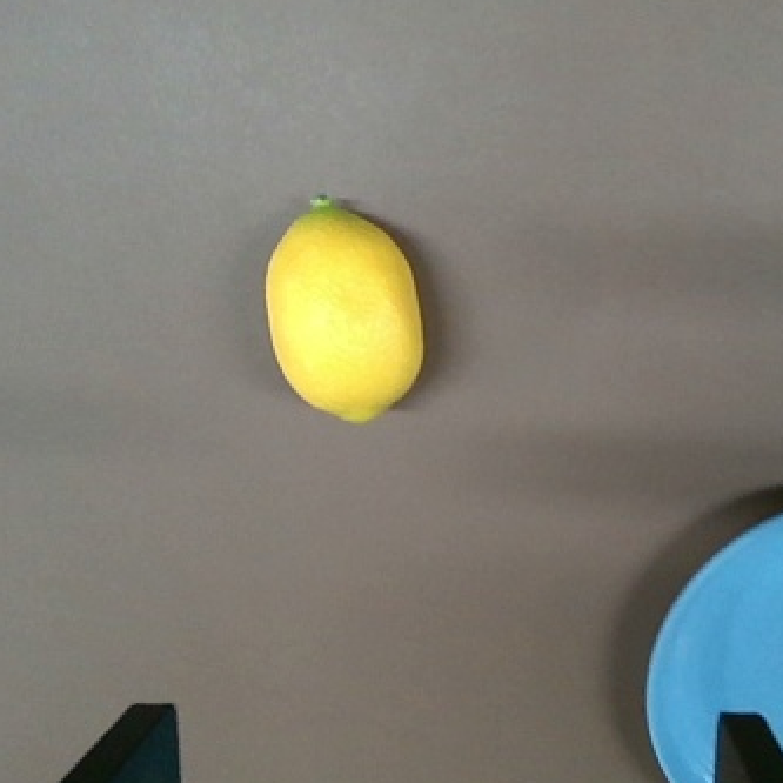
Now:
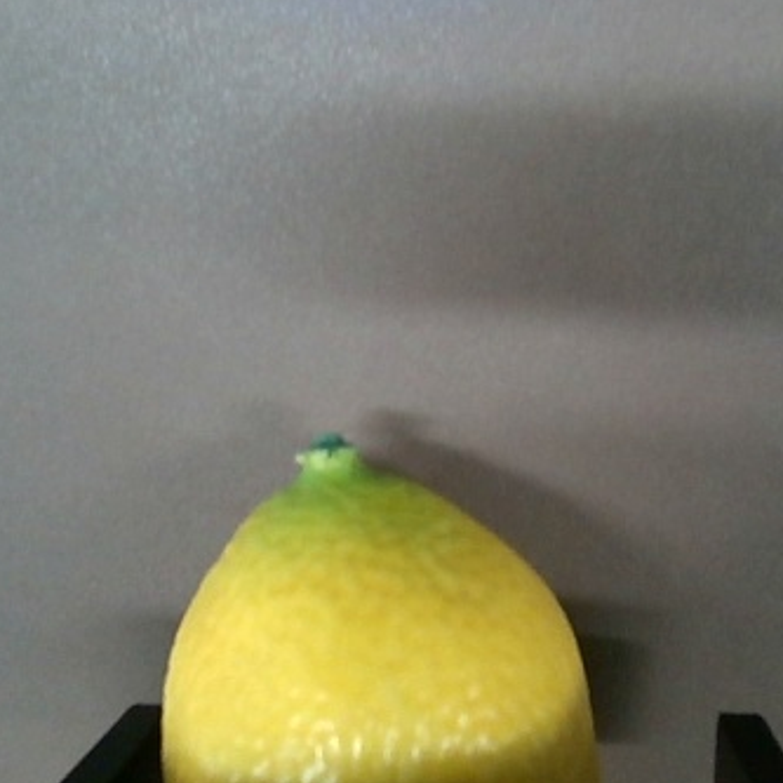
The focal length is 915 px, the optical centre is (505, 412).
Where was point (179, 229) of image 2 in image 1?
[262, 126]
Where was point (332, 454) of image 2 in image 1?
[323, 200]
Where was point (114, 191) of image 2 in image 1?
[237, 112]
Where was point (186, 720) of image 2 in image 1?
[273, 275]
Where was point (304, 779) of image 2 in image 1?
[312, 279]
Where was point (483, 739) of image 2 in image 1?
[368, 271]
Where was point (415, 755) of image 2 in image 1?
[346, 272]
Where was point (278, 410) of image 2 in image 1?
[298, 196]
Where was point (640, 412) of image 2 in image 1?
[436, 194]
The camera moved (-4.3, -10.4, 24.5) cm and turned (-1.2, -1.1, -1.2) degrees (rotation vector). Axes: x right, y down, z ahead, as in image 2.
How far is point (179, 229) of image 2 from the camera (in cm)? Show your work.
Match in image 1: (262, 126)
Lens distortion: small
Without the rotation = (262, 126) rotated by (1.2, 1.1, 1.2) degrees = (285, 101)
Disparity in y = 101 - 229 = -128 px
Pixels from centre = 101 - 412 = -311 px
Depth = (focal length × move down - pixels from centre × move ahead) / disparity = (915 × (-10.4) - (-311) × 24.5) / (-128) = (-9516 - (-7619.5)) / (-128) = -1896.5 / (-128) = 14.8 cm
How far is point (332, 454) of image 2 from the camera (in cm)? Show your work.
Match in image 1: (323, 200)
Lens distortion: small
Without the rotation = (323, 200) rotated by (1.2, 1.1, 1.2) degrees = (345, 177)
Disparity in y = 177 - 454 = -277 px
Pixels from centre = 177 - 412 = -235 px
Depth = (focal length × move down - pixels from centre × move ahead) / disparity = (915 × (-10.4) - (-235) × 24.5) / (-277) = (-9516 - (-5757.5)) / (-277) = -3758.5 / (-277) = 13.6 cm
